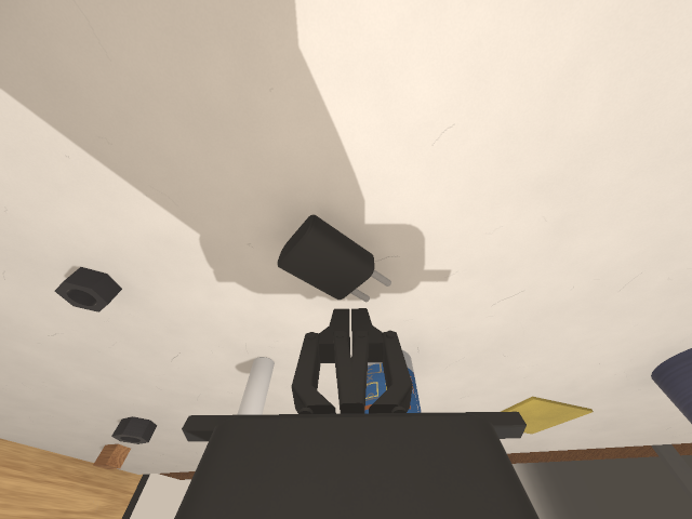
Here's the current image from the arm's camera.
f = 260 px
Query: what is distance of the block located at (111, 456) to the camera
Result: about 419 mm
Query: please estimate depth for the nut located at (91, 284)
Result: about 159 mm
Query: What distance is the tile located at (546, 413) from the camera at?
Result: about 301 mm
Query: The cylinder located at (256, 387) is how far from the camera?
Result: about 214 mm
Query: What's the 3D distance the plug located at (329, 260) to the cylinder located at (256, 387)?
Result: about 150 mm
